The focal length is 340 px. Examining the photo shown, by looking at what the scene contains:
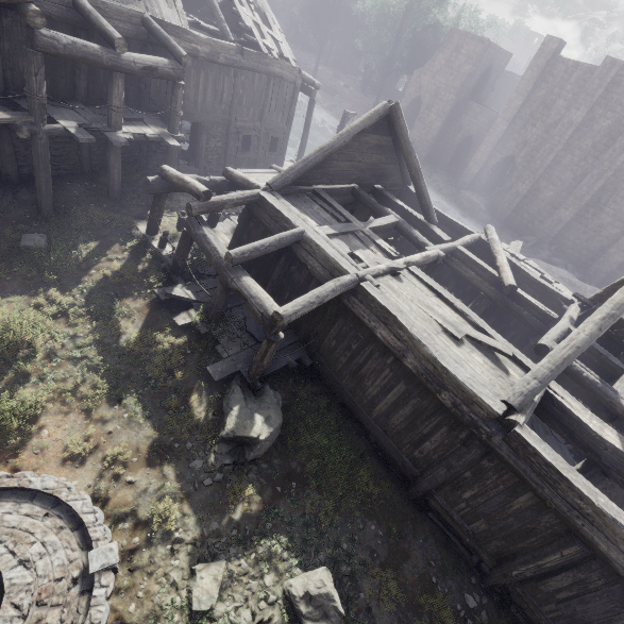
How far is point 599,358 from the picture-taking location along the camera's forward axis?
1098 cm

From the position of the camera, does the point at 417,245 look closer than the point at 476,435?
No

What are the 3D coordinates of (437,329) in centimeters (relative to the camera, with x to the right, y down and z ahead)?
(323, 45, 879)

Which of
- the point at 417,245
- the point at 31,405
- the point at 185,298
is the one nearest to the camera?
the point at 31,405

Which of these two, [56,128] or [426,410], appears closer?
[426,410]

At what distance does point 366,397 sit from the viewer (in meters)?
9.56

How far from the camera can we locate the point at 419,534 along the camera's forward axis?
8391 millimetres

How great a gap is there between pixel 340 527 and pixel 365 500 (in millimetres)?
905

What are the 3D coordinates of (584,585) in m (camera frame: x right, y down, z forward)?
(5.40, 5.43, 6.70)

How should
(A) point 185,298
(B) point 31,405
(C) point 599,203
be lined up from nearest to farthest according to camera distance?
(B) point 31,405 → (A) point 185,298 → (C) point 599,203

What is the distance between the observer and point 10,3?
8831mm

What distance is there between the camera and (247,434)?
778 cm

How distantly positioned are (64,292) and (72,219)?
3383 millimetres

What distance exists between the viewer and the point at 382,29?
37.6m

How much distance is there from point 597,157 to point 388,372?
99.1ft

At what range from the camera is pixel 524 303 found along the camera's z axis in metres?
12.1

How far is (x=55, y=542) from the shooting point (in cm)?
572

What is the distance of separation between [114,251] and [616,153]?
112 ft

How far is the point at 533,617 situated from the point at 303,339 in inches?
337

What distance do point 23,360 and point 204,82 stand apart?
46.1ft

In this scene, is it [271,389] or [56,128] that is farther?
[56,128]

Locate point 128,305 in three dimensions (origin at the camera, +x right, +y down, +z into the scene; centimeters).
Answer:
(-548, -18, 1008)

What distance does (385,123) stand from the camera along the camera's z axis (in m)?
12.8
